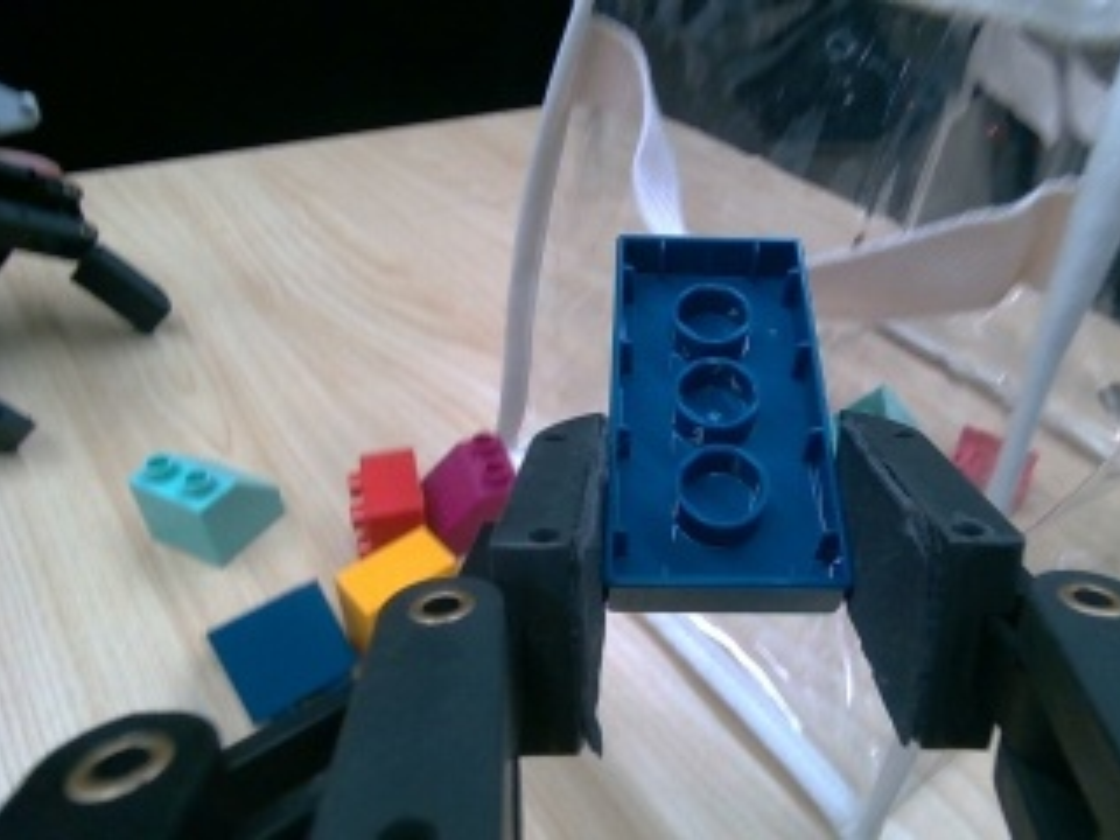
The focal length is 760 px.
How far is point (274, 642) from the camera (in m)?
0.217
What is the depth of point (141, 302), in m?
0.350
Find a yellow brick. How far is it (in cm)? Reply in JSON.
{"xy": [418, 558], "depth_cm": 23.8}
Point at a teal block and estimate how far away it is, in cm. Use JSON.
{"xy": [211, 505], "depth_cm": 25.0}
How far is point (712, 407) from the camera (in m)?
0.105
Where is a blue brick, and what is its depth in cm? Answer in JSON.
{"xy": [281, 649], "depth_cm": 21.6}
